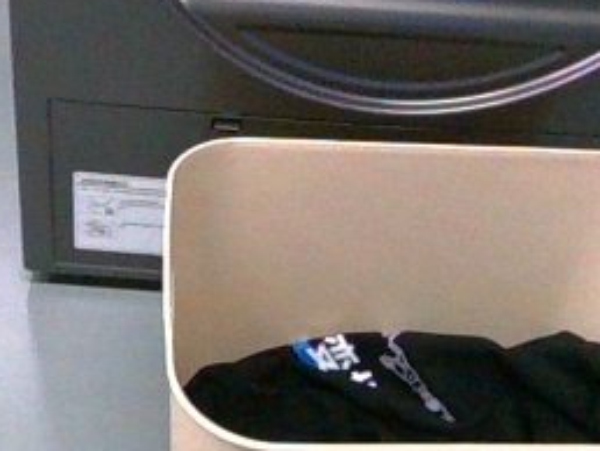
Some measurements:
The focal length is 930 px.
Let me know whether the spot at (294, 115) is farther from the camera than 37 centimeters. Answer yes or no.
Yes

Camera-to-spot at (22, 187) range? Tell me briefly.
75.9 centimeters from the camera.

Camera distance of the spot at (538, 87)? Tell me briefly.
The camera is 74.1 centimeters from the spot at (538, 87).

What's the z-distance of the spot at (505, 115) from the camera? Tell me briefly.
The spot at (505, 115) sits about 74.9 centimeters away.

